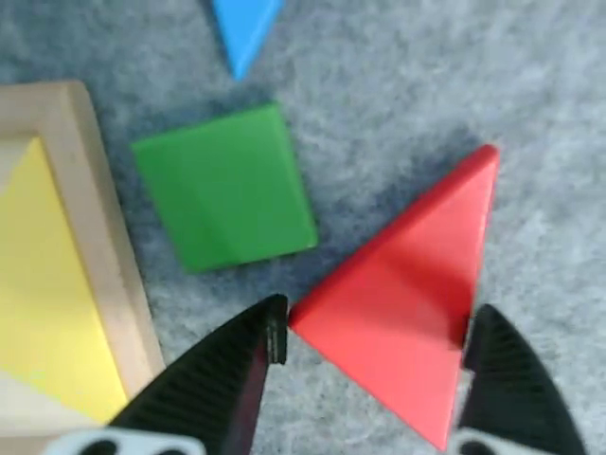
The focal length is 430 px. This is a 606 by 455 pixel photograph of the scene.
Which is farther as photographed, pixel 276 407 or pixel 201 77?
pixel 276 407

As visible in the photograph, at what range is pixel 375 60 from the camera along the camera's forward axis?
0.319ft

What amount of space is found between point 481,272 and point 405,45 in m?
0.06

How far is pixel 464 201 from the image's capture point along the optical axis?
0.10m

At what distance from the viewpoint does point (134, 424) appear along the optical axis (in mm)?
77

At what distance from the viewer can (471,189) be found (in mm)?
99

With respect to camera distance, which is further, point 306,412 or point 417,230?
point 306,412

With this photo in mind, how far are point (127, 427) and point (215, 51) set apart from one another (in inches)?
3.11

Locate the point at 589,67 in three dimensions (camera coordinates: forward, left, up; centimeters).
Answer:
(9.6, -6.2, 3.6)

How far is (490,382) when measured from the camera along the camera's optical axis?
87 mm

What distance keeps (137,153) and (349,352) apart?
7.5 centimetres

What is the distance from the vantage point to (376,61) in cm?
9.7

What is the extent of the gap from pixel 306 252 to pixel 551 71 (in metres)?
0.07

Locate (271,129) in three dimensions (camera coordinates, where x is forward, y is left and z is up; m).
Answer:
(0.094, 0.009, 0.022)

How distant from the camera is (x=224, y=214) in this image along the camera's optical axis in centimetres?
10.3

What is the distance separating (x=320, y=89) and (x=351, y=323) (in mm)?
60

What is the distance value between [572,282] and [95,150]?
5.04 inches

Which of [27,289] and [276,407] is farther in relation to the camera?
[276,407]

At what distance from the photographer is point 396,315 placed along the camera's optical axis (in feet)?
0.37

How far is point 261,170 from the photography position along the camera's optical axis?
0.10m

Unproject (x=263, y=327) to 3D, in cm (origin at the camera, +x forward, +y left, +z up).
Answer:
(10.5, 1.2, -2.5)
